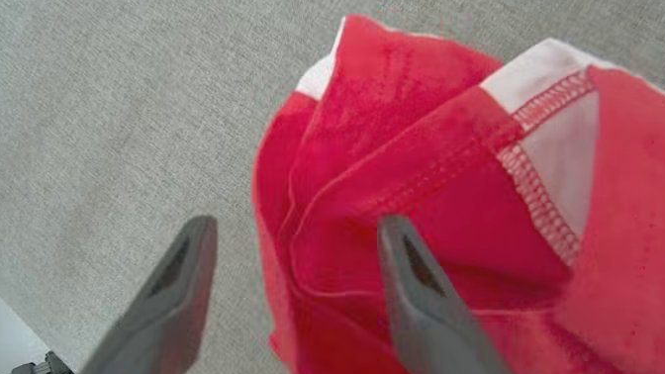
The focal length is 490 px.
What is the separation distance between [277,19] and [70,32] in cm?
11.0

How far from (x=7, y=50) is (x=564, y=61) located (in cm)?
25.9

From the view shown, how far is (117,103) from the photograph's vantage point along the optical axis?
21.8 cm

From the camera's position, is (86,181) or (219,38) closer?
(219,38)

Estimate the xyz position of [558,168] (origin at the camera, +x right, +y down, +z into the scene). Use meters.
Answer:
(0.051, -0.004, 0.112)

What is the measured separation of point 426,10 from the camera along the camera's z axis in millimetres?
179

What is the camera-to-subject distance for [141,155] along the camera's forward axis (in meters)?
0.213

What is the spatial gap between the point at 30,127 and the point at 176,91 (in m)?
0.089

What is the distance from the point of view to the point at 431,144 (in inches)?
4.53

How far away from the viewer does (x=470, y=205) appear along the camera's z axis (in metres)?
0.113

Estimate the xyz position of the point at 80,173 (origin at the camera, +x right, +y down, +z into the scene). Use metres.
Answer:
(-0.118, -0.006, 0.224)

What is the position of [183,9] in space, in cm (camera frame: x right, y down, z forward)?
(-6.5, -7.7, 20.8)

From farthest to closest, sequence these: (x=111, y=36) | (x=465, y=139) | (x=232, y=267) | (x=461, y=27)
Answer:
(x=111, y=36), (x=232, y=267), (x=461, y=27), (x=465, y=139)

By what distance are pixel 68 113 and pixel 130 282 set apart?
0.087m

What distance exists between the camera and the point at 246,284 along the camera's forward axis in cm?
19.6

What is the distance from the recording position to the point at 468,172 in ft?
0.370

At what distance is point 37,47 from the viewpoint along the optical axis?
0.767 ft

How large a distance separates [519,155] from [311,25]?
109mm

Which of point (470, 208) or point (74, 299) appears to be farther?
point (74, 299)

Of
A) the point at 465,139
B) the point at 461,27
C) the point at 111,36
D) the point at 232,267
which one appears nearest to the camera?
the point at 465,139

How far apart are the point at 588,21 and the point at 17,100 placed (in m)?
0.257

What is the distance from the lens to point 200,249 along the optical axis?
9.5 cm
